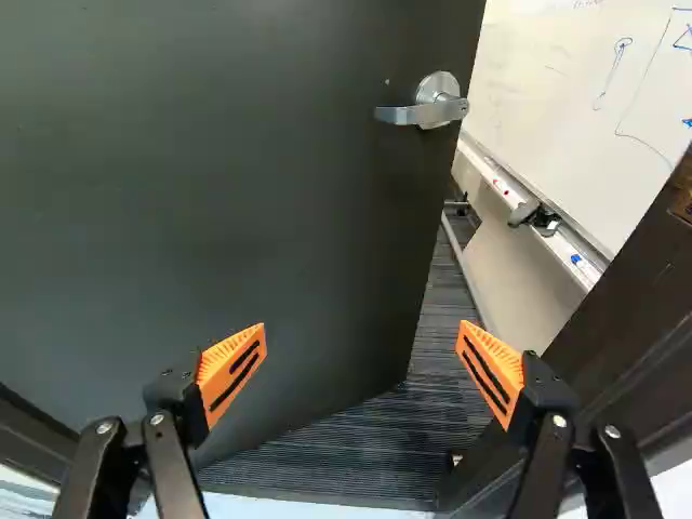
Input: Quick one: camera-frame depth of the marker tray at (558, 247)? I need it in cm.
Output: 70.4 centimetres, roughly.
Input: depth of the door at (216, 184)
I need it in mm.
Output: Roughly 387 millimetres.
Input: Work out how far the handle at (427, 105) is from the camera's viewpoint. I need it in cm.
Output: Roughly 37.7 centimetres from the viewpoint.
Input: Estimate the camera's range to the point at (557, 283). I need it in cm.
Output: Depth: 91.2 centimetres.
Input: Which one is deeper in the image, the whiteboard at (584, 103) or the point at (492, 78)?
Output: The point at (492, 78) lies farther out.
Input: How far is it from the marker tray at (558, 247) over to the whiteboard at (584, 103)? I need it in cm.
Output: It's about 38.2 centimetres.
